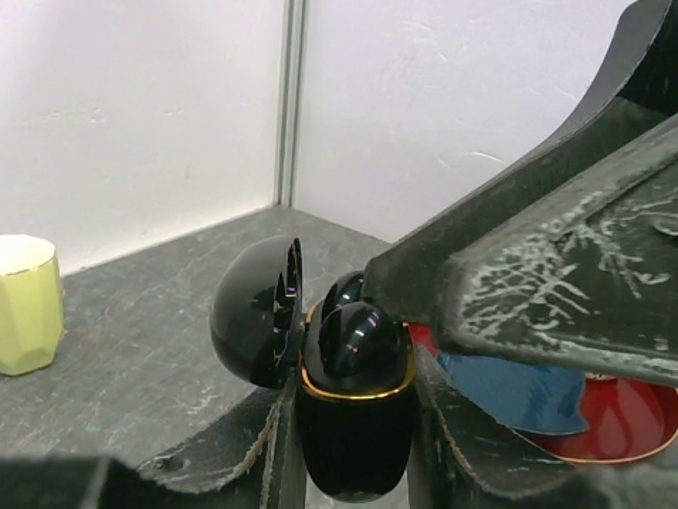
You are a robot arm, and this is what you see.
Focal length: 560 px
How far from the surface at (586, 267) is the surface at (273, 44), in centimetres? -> That's roughly 92.8cm.
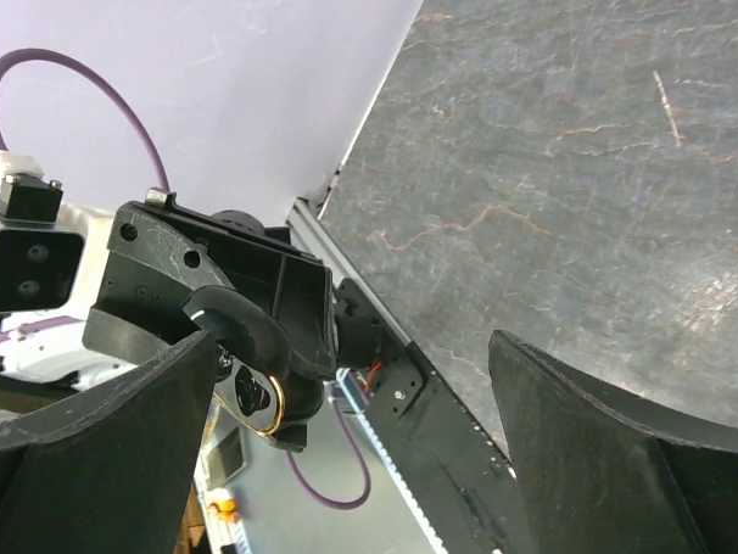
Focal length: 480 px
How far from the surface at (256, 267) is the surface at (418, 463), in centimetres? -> That's roughly 36.3cm.
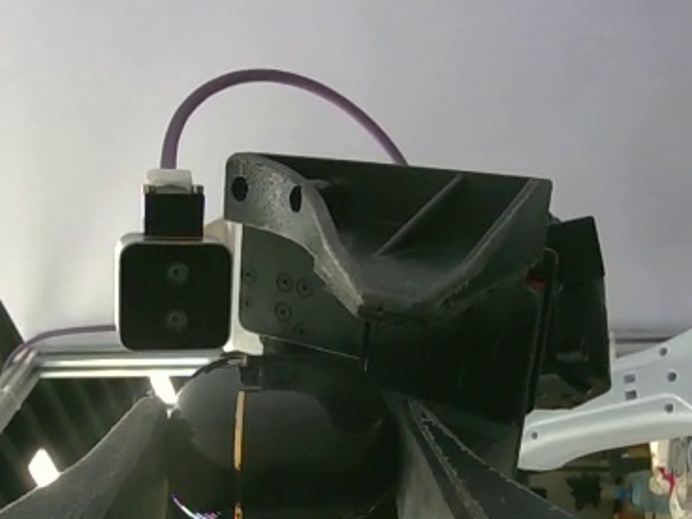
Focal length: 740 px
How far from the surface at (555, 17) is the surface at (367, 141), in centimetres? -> That's roughly 19.4cm.
